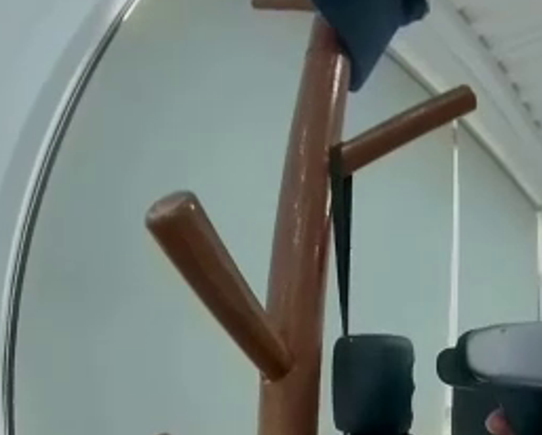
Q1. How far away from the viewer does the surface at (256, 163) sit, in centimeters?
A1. 115.0 centimeters

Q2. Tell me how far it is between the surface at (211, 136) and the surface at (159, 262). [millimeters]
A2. 428 millimeters

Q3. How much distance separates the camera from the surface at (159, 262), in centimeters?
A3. 92.7 centimeters

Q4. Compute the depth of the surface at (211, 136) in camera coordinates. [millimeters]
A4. 1101 millimeters

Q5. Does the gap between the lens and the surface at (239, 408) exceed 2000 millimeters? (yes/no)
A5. no

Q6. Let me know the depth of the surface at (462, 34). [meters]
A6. 1.640 meters

